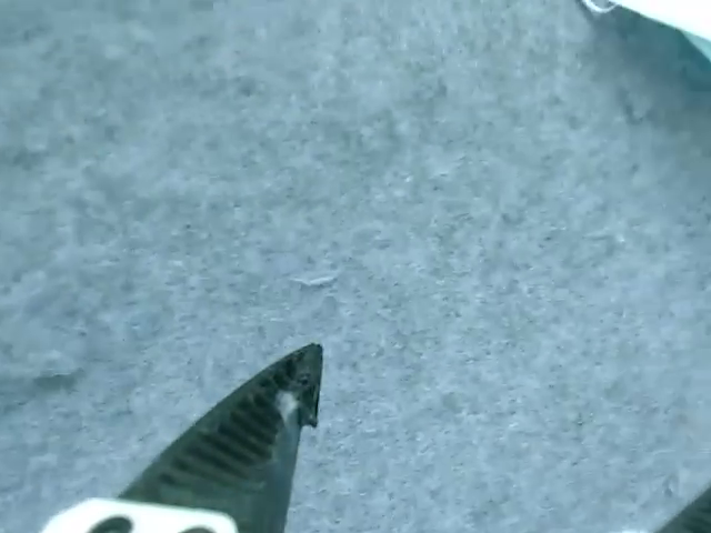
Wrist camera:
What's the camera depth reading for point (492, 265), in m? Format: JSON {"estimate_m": 0.214}
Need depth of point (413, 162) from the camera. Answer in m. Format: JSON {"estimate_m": 0.206}
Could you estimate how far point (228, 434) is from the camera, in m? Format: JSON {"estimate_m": 0.092}
